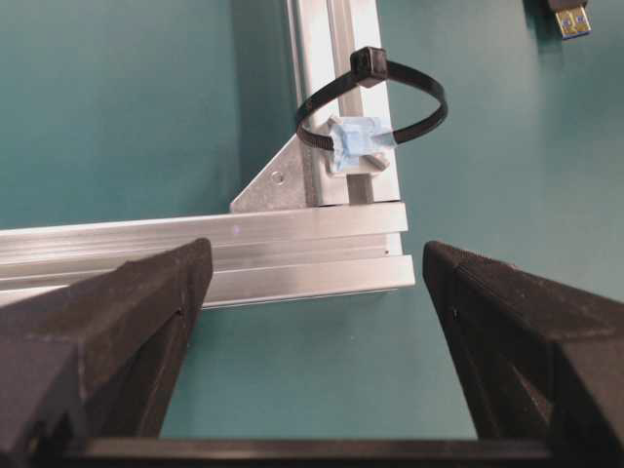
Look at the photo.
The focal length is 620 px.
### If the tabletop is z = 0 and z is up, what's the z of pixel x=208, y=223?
Approximately 3.0 cm.

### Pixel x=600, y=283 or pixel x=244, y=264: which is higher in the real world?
Pixel x=244, y=264.

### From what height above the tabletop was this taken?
Approximately 22.8 cm.

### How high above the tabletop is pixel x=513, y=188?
Approximately 0.0 cm.

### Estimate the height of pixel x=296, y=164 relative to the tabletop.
Approximately 2.7 cm.

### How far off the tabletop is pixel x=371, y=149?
Approximately 3.7 cm.

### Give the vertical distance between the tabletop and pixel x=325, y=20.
Approximately 3.0 cm.

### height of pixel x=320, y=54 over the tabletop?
Approximately 3.0 cm.

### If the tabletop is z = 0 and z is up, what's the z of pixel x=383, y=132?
Approximately 3.7 cm.

